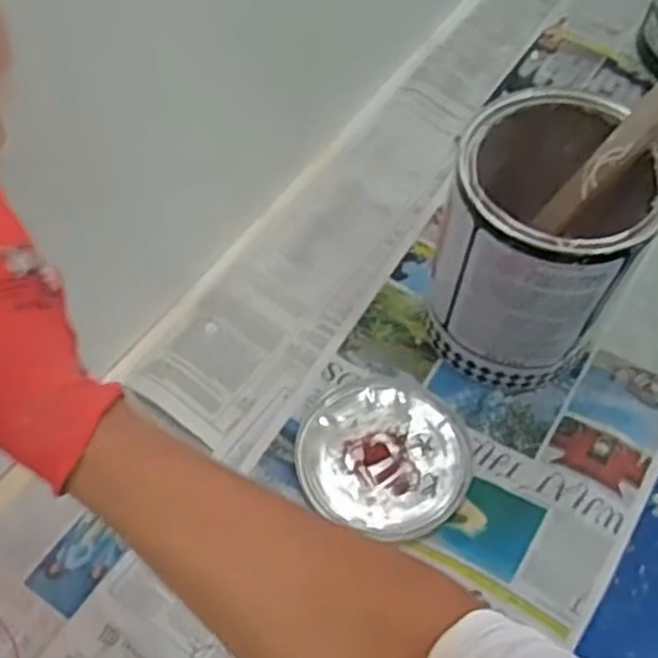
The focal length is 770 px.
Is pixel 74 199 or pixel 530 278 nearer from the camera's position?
pixel 530 278

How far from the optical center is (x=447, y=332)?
720 mm

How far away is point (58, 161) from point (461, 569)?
512mm

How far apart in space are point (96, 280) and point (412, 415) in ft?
1.063

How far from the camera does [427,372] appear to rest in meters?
0.739

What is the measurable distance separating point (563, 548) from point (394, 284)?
30.5 cm

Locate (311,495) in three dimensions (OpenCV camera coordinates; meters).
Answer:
(-0.015, 0.148, 0.666)

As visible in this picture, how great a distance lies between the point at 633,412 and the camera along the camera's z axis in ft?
2.363

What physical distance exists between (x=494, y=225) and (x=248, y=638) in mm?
354

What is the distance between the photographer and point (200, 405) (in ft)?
2.322

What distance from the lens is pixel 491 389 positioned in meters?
0.733

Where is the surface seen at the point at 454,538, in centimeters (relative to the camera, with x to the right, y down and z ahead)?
(10.7, 18.0, 64.5)

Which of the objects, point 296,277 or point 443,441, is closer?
point 443,441

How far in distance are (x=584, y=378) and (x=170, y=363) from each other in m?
0.392

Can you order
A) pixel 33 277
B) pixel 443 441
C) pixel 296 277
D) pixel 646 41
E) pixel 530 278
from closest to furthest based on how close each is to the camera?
1. pixel 33 277
2. pixel 530 278
3. pixel 443 441
4. pixel 296 277
5. pixel 646 41

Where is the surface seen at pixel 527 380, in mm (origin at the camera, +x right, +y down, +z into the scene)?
(185, 51, 723)

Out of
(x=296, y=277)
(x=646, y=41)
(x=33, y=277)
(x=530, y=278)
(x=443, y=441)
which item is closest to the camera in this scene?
(x=33, y=277)

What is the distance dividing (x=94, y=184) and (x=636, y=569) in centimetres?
131.3

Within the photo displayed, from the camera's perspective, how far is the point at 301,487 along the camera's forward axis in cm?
67.0

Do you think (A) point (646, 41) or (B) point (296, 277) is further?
(A) point (646, 41)

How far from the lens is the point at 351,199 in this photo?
846 mm

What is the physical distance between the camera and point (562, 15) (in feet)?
3.354

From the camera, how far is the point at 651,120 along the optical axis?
60.1 centimetres
